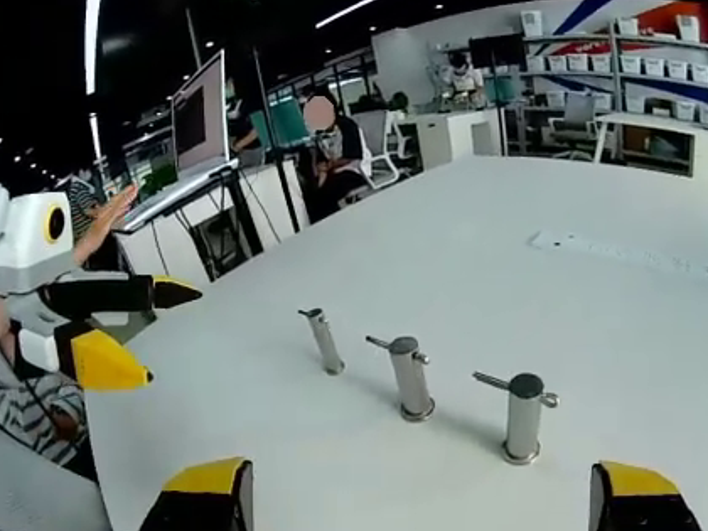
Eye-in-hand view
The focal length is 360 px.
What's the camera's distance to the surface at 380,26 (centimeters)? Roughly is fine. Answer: It's 522 cm away.
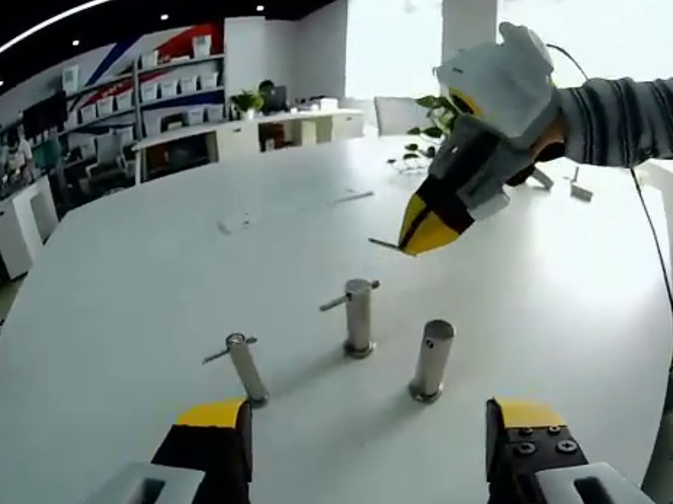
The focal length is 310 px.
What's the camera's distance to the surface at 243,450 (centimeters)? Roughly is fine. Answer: It's 8 cm away.
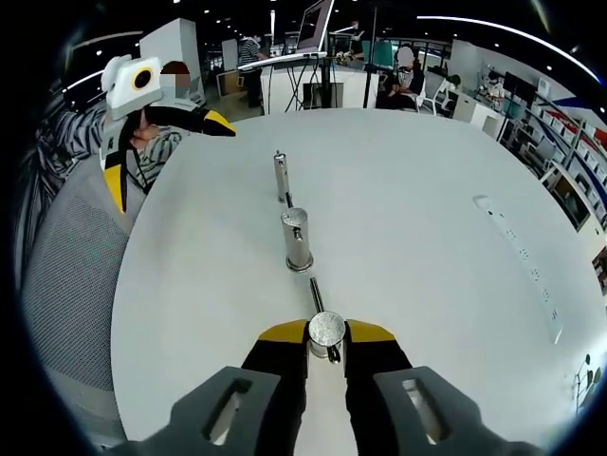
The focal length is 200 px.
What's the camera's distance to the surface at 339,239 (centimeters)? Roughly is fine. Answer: It's 21 cm away.
